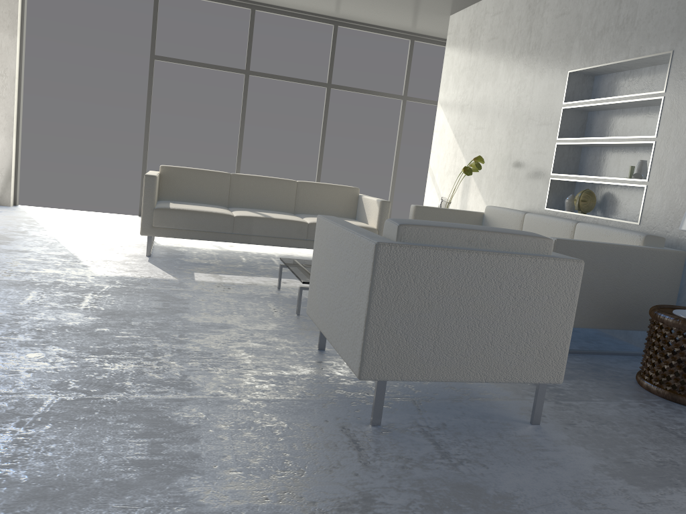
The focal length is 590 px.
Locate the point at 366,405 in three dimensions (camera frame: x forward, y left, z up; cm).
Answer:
(206, -8, -52)

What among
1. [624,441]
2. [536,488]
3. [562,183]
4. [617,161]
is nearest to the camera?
[536,488]

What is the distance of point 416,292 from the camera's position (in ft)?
6.05

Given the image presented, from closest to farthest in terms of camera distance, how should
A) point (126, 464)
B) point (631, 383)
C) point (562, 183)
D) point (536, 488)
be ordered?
point (126, 464)
point (536, 488)
point (631, 383)
point (562, 183)

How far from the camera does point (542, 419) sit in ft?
6.98

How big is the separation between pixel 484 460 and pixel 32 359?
5.19 ft

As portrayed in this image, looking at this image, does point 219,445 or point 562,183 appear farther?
point 562,183

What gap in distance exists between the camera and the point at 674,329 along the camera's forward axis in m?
2.51

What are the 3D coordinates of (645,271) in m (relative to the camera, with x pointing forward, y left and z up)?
(3.04, -1.55, -0.07)

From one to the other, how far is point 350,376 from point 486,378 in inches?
22.8

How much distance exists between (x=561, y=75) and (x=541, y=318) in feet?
9.50

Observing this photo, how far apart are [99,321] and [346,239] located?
1.27 metres

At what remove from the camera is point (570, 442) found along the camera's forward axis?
1965 millimetres

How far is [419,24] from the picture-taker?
6.67m

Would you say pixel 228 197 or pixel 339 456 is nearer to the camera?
pixel 339 456

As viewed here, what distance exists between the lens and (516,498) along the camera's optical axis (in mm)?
1563

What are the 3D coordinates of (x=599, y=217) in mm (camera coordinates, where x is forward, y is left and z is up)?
(3784, -1632, 254)

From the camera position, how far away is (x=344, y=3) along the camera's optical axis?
243 inches

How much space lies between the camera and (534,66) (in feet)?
15.1

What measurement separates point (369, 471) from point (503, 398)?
879 mm

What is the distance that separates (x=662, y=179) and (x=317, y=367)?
2286 mm

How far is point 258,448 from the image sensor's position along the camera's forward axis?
1660 mm
